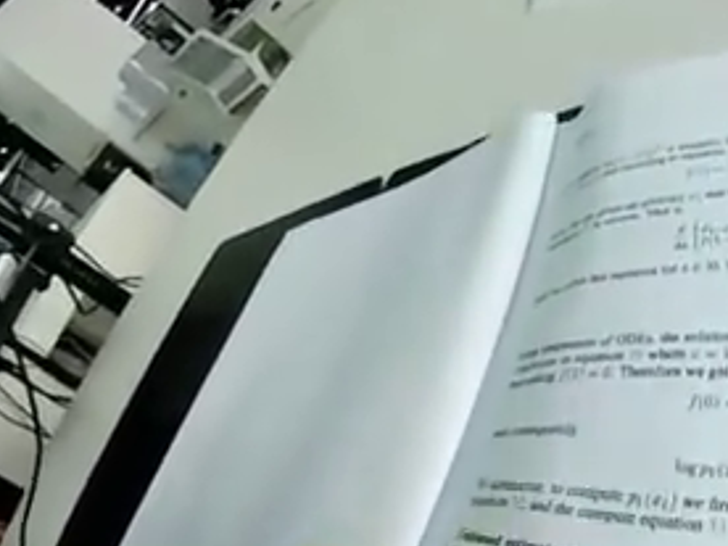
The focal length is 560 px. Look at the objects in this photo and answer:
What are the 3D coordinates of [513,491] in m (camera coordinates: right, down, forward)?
(0.033, 0.045, 0.109)

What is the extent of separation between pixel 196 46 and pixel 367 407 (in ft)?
10.64

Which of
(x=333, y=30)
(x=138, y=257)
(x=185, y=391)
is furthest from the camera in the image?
(x=138, y=257)

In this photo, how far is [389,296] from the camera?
200mm

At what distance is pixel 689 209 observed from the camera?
117 mm

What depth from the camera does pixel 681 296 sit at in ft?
0.35

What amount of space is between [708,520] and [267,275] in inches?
10.24

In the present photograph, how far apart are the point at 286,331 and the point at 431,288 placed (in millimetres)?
89

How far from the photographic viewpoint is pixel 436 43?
35.8cm

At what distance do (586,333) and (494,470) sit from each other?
3.7cm

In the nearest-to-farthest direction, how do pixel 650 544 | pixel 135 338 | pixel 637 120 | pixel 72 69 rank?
pixel 650 544 → pixel 637 120 → pixel 135 338 → pixel 72 69

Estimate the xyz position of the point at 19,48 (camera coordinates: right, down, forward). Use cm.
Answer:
(-266.4, -188.1, 358.2)

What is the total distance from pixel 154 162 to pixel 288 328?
4154mm

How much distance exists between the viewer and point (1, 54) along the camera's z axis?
3.49 meters

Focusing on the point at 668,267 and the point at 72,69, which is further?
the point at 72,69

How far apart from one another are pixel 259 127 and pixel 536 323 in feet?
1.68

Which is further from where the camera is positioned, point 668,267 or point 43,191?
point 43,191

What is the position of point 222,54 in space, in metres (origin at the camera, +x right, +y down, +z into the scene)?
(-0.763, -1.256, 2.918)

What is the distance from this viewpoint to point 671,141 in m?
0.13

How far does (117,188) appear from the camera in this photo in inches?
72.37

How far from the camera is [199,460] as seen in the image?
228mm

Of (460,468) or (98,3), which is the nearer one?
(460,468)

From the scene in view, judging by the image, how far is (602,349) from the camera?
11.4cm
